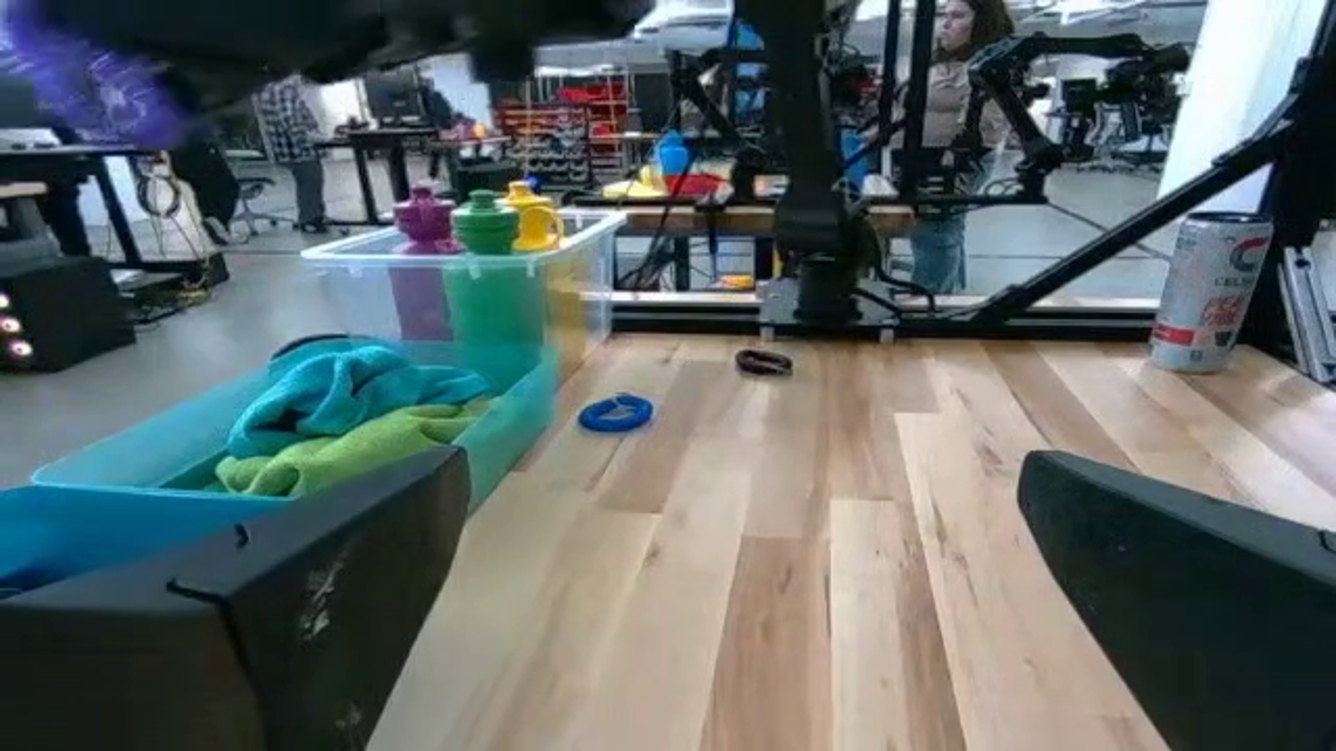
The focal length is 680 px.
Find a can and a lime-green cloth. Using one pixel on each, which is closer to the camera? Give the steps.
Can: pixel (1222, 247), depth ≈ 61.7 cm
Lime-green cloth: pixel (318, 462), depth ≈ 39.8 cm
Depths: 39.8 < 61.7
Closer to the camera: lime-green cloth
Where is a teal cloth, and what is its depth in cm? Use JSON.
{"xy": [345, 386], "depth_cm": 45.4}
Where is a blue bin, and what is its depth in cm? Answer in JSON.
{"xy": [159, 457], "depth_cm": 44.5}
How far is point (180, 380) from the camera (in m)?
2.446
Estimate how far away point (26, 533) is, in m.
0.364
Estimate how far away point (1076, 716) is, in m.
0.290
